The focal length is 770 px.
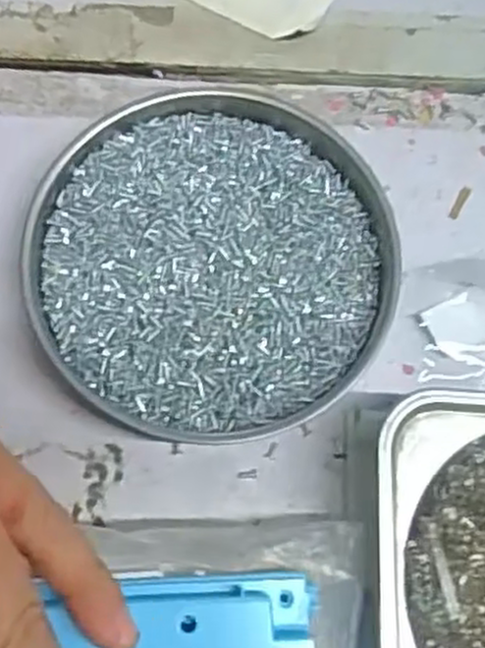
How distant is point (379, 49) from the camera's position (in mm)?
336

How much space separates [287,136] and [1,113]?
123mm

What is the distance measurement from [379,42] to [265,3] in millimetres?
54

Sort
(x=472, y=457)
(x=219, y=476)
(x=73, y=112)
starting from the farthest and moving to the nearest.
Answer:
(x=73, y=112) > (x=219, y=476) > (x=472, y=457)

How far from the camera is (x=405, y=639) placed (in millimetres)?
244

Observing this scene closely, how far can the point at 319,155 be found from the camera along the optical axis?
0.310 m

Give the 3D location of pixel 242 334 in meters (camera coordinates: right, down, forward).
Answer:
(0.000, 0.003, 0.295)

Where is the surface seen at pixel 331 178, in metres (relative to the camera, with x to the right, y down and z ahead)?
(0.035, -0.059, 0.308)

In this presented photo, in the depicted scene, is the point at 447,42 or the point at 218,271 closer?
the point at 218,271

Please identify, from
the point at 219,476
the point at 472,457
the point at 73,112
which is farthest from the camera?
the point at 73,112

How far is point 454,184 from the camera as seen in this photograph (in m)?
0.326

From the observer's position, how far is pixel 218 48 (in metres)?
0.329

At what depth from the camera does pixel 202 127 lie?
31.1 cm

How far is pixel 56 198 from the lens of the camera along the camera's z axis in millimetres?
296

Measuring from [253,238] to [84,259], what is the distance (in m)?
0.067

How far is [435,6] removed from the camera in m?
0.343

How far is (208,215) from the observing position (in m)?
0.307

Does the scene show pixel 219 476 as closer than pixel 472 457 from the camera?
No

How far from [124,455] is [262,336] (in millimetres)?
68

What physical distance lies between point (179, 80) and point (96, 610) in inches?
8.56

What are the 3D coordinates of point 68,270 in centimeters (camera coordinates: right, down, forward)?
(-6.7, -2.1, 29.3)

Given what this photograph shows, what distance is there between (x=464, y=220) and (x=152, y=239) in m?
0.130
